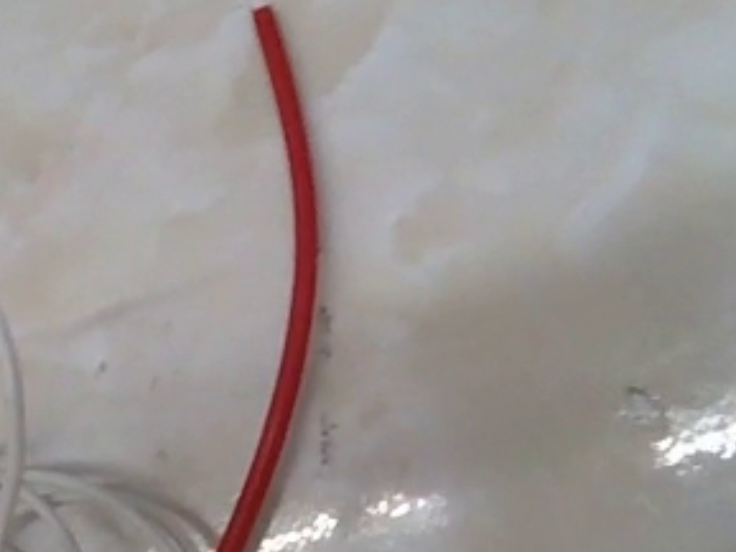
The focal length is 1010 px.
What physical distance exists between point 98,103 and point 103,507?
57mm

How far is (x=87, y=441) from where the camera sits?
5.33 inches

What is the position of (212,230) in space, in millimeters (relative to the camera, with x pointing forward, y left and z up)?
(139, 21, 6)

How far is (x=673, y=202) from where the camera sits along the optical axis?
0.131m

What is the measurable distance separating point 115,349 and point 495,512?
0.056 metres

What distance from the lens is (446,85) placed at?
138 mm

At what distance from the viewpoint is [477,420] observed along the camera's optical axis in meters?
0.129

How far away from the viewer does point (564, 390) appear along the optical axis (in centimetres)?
12.9

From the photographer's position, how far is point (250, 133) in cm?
14.0

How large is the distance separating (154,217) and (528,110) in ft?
0.171

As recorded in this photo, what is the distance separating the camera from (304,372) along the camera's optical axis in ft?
0.437

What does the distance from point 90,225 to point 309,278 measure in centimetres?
3.3

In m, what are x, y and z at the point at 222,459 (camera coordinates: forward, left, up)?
(0.132, 0.020, -0.025)

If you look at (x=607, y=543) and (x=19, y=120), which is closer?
(x=607, y=543)

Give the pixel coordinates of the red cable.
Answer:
[306,278]

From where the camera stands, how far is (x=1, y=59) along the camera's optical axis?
148 mm
